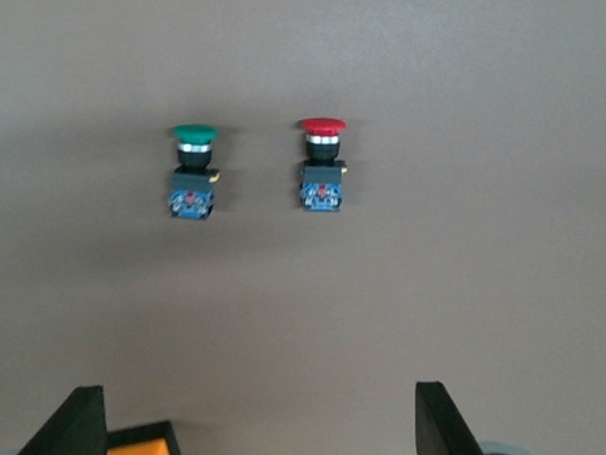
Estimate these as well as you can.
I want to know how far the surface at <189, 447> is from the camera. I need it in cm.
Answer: 55.5 cm
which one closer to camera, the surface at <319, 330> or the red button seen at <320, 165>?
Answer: the red button seen at <320, 165>
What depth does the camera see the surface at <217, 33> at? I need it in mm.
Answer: 442 mm
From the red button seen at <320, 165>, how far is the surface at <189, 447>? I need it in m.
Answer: 0.327 m
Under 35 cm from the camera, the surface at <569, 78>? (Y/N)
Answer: N
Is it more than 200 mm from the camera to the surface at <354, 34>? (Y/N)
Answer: Y
